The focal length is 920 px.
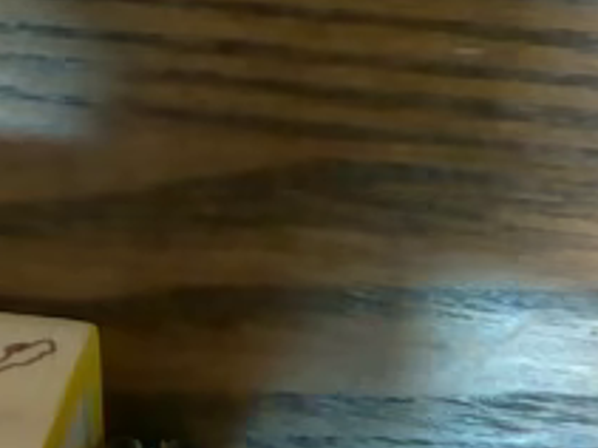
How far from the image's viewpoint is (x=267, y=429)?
0.093m

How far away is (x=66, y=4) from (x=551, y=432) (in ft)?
0.192

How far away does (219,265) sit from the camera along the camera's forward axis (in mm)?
83

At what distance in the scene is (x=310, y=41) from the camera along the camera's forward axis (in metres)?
0.072

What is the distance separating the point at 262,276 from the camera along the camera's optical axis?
0.084 m

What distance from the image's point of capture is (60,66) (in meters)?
0.074

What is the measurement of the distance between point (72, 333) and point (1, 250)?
0.010m

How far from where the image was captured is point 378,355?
0.087 meters

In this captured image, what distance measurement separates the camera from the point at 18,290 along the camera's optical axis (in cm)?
8.6

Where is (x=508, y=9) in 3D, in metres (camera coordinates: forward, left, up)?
(0.070, -0.015, 0.016)

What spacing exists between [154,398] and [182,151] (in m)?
0.028

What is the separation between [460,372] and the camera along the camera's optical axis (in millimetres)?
88

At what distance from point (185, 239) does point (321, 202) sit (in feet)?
0.041

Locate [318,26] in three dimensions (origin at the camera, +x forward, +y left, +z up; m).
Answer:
(0.072, -0.001, 0.015)

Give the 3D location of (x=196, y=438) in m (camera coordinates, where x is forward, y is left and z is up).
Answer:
(0.094, 0.011, -0.021)

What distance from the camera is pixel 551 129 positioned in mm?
75

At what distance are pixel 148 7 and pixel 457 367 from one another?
4.3 centimetres

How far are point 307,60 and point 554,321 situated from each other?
0.032m
